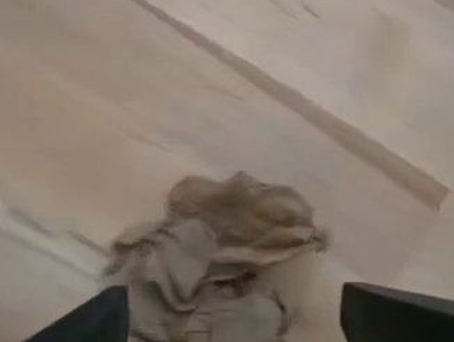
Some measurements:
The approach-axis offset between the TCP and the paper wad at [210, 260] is 0.035 metres.
